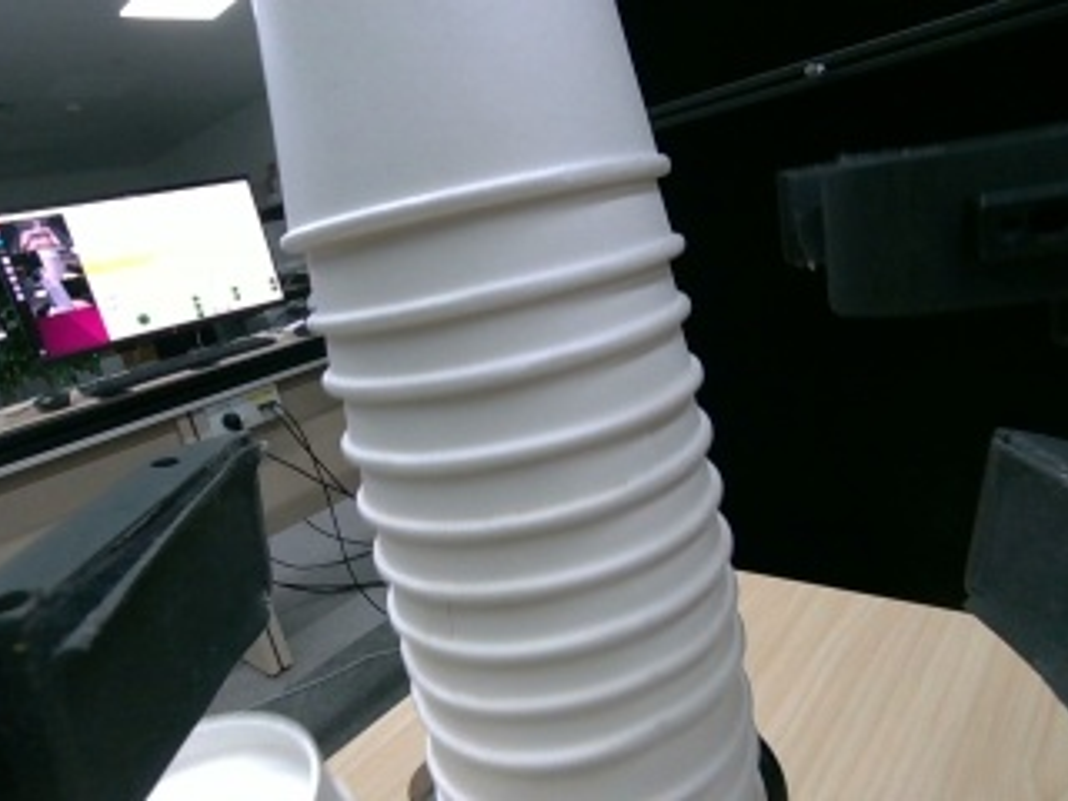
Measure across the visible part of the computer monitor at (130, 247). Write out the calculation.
Real span ≈ 31.4 cm
Endpoints: (120, 196), (149, 333)
Apparent span = √((149 − 120)² + (333 − 196)²) = 140 px
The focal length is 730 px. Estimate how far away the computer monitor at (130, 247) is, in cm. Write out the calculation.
Depth = focal length × real span / apparent span = 730 × 31.4 / 140 = 163.7 cm
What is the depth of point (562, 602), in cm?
14.5
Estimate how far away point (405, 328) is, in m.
0.14
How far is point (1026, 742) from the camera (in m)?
0.34
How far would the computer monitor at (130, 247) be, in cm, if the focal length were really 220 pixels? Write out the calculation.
Depth = focal length × real span / apparent span = 220 × 31.4 / 140 = 49.3 cm
